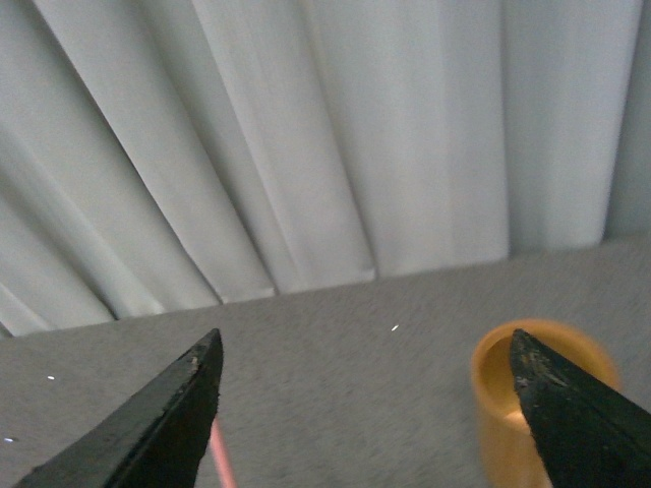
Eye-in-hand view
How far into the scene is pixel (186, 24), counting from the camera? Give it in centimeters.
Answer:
37.6 cm, roughly.
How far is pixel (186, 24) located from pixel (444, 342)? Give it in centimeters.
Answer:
About 41.2 cm, straight-line.
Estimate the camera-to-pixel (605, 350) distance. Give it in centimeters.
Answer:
About 39.0 cm.
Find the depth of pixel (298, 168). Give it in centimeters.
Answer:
Maybe 42.8 cm.
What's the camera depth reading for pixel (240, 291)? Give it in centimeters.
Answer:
The depth is 56.0 cm.
